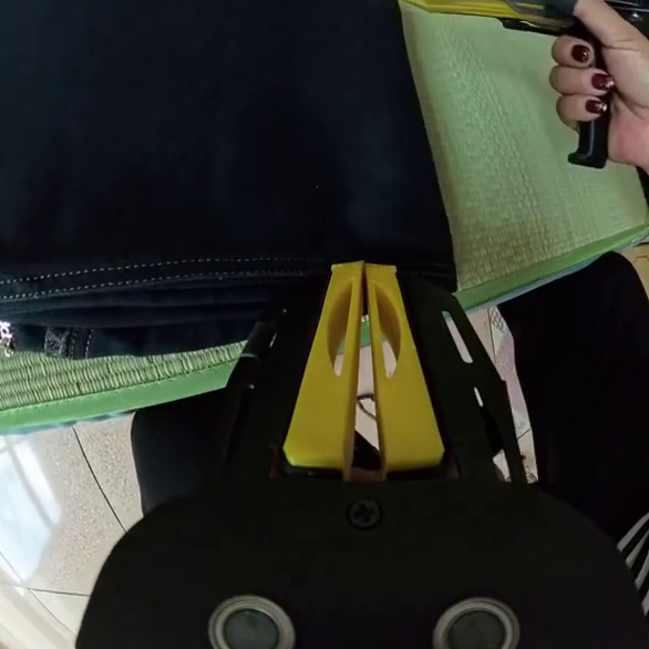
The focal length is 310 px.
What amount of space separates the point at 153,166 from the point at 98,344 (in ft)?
0.385

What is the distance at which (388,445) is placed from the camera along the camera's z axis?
2.70 inches

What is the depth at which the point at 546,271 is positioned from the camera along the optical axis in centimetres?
32.3

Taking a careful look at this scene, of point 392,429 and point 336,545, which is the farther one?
point 392,429

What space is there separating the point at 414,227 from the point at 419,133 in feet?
0.302

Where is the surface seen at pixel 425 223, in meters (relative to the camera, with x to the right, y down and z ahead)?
(0.083, -0.083, 0.239)

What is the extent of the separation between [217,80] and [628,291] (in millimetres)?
643

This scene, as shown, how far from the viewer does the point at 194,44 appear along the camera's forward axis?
15.7 cm

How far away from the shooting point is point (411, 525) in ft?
0.162

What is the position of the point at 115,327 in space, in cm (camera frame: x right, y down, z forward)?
(-13.0, 0.6, 17.4)

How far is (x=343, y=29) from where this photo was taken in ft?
0.622

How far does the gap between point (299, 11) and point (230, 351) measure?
0.910 ft

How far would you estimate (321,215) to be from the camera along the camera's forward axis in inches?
8.30

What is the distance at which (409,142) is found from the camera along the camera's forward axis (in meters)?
0.231

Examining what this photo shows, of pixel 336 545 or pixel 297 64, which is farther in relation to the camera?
pixel 297 64

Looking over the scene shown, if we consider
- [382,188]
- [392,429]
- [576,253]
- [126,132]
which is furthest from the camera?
[576,253]

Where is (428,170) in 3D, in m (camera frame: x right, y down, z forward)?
(0.089, -0.134, 0.239)

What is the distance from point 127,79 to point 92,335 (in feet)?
0.557

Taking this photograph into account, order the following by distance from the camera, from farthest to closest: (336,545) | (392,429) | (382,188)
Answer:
(382,188) > (392,429) > (336,545)

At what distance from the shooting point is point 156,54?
150 millimetres

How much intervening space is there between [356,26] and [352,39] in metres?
0.017

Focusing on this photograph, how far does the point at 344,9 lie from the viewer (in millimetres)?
184

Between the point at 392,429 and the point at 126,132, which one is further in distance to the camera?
the point at 126,132
